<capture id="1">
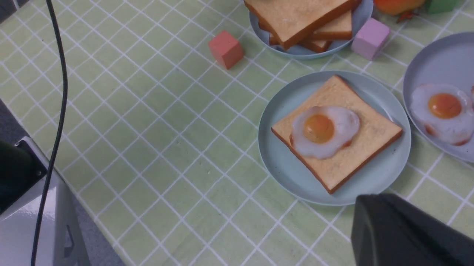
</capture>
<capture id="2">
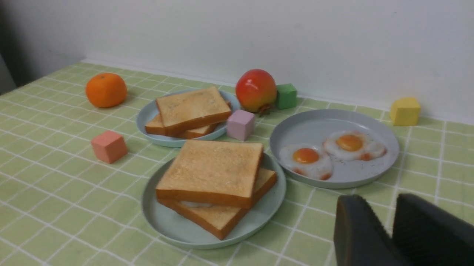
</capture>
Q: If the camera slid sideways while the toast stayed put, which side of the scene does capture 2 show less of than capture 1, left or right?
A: left
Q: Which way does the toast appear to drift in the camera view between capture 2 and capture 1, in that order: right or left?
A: right
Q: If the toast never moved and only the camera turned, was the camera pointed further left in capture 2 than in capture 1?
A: no
